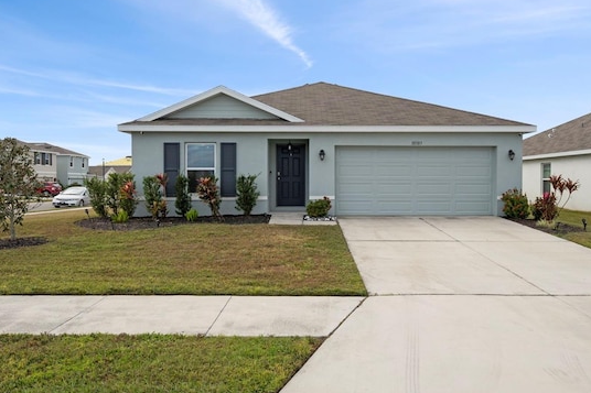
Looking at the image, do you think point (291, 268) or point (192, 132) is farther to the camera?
point (192, 132)

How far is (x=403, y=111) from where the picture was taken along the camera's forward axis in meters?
13.4

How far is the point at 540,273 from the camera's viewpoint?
6159 millimetres

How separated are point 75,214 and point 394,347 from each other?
1632 cm

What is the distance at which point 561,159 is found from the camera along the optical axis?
17.5 meters

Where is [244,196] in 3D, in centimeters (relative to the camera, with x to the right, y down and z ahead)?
(-157, -1, 1187)

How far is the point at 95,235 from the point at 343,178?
729 centimetres

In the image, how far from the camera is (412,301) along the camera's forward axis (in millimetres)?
4926

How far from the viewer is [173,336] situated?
3877 millimetres

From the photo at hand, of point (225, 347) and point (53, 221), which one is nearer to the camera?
point (225, 347)

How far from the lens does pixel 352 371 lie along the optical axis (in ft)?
10.5

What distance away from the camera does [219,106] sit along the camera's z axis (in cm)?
1293

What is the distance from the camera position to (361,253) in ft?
24.7

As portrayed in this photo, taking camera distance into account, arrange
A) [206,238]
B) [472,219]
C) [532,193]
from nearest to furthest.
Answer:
[206,238]
[472,219]
[532,193]

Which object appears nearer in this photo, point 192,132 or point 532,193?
point 192,132

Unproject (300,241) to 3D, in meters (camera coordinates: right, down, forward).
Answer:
(0.12, 1.00, 8.53)

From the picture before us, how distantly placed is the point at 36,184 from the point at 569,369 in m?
10.3

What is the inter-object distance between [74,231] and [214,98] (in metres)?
5.81

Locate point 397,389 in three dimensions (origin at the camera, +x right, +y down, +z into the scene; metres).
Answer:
(0.79, 1.48, 2.95)

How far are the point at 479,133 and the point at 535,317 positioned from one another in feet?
29.7

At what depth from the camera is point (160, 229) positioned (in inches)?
405

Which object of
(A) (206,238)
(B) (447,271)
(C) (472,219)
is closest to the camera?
(B) (447,271)

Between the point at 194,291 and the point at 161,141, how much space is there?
8.17 meters
